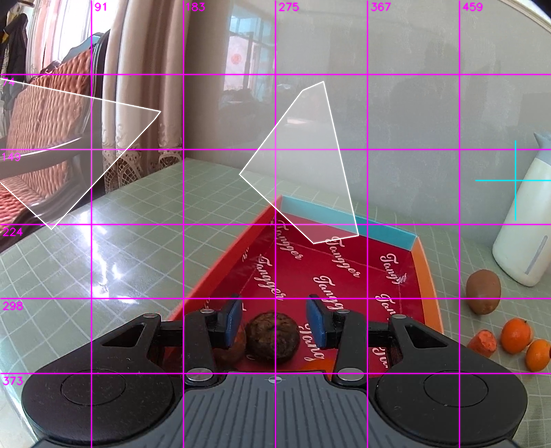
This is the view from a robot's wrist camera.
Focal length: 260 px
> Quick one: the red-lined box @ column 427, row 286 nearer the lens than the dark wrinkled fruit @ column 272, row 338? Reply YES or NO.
NO
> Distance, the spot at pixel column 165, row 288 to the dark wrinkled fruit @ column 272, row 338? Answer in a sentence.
The distance is about 114mm.
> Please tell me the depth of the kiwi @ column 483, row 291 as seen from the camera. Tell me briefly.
Approximately 216mm.
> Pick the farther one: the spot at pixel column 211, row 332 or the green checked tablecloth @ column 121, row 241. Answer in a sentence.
The green checked tablecloth @ column 121, row 241 is more distant.
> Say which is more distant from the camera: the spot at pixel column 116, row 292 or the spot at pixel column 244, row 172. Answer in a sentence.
It's the spot at pixel column 244, row 172.
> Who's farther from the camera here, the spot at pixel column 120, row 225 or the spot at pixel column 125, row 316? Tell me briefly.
Probably the spot at pixel column 120, row 225.
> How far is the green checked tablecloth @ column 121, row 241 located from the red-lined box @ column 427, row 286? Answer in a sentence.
It comes to 318mm.
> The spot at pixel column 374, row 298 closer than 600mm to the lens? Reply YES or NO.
YES
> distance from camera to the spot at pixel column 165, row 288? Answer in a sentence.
It's 217mm away.
